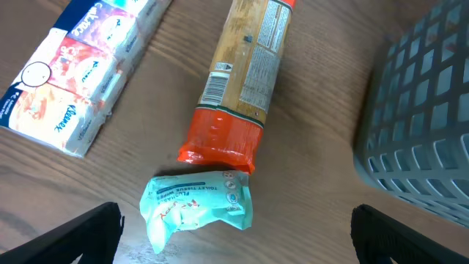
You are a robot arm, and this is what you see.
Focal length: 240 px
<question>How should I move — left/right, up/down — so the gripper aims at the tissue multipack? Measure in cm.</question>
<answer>left by 16.4 cm and up by 2.1 cm</answer>
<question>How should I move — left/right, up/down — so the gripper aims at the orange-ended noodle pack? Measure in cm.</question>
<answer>right by 1.2 cm and up by 0.8 cm</answer>
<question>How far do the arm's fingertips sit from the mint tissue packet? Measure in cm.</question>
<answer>around 14.8 cm</answer>
